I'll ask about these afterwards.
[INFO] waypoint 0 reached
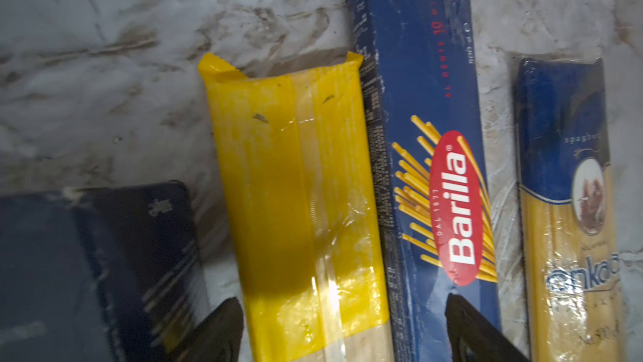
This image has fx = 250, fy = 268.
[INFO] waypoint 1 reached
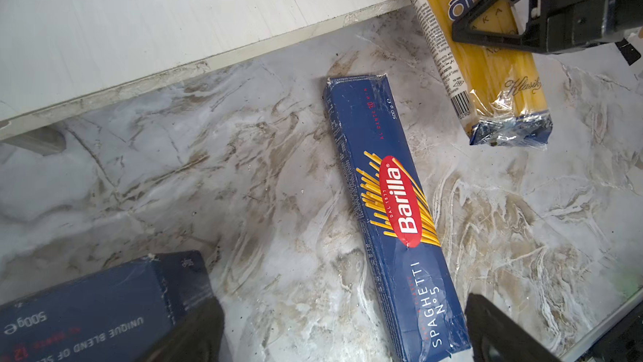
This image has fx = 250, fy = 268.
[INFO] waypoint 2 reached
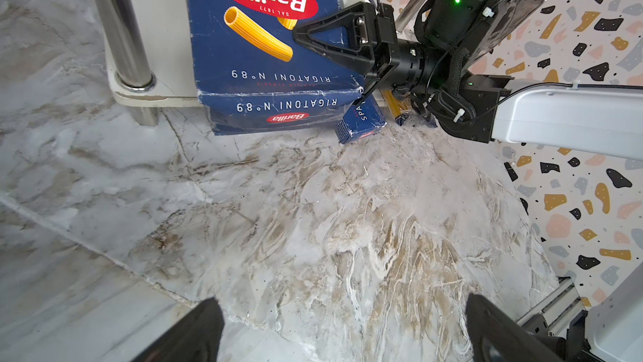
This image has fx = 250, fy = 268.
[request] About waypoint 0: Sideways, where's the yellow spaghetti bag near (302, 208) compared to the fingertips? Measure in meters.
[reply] left: 0.022
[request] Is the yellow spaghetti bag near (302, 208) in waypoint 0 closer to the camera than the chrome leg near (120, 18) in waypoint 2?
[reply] yep
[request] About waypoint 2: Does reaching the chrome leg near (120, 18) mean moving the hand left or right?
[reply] left
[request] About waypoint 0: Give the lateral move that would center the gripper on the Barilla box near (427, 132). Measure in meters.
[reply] right: 0.045
